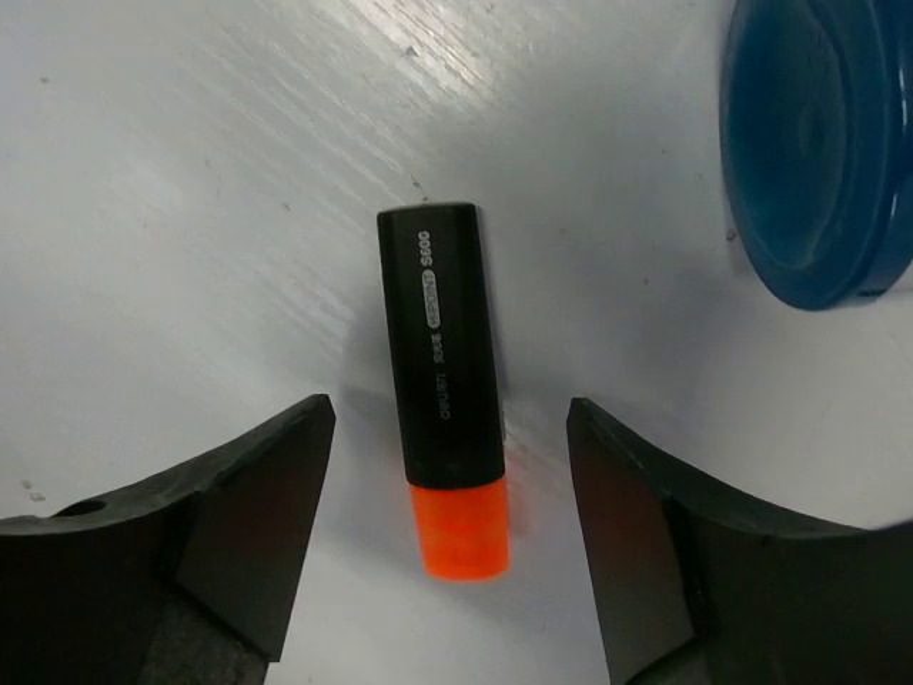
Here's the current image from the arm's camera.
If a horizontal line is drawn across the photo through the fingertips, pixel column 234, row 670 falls below it.
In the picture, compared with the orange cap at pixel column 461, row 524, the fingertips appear higher.
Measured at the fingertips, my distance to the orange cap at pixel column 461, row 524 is 3 centimeters.
